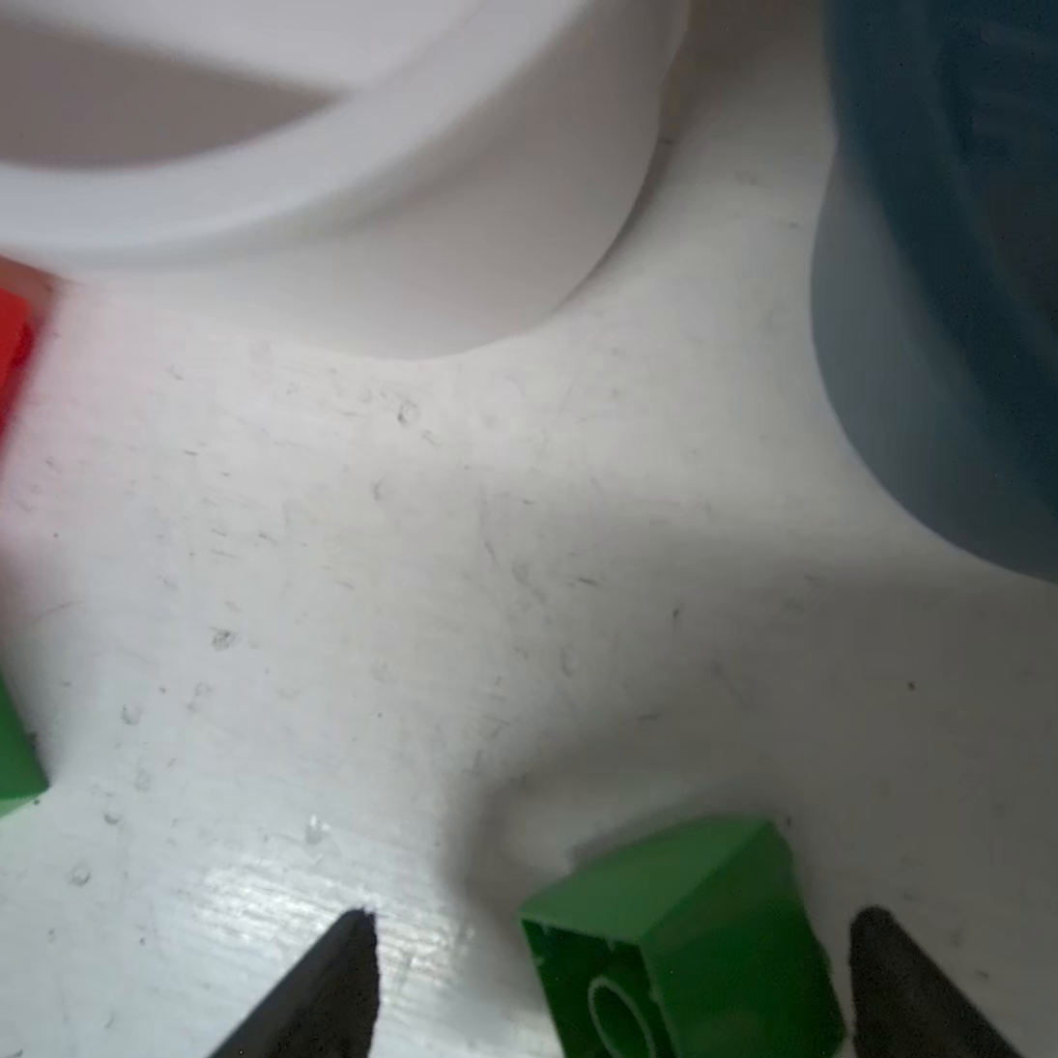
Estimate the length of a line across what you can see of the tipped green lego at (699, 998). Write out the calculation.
Actual size: about 4.1 cm
Opposite edges: (562, 1043), (827, 957)
Size in the image = sqrt((827 - 562)^2 + (1043 - 957)^2) = 279 px
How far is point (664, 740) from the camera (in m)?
0.11
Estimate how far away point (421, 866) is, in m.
0.11
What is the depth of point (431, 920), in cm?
11.2
